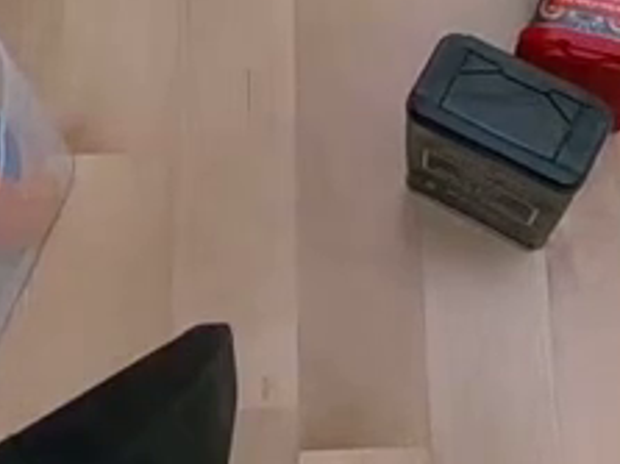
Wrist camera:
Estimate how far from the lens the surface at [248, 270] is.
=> 13.5 inches
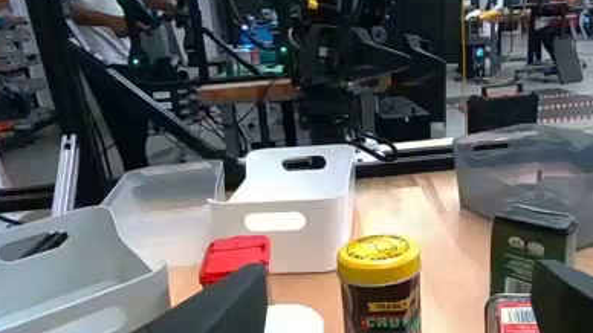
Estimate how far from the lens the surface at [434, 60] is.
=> 22.5 inches
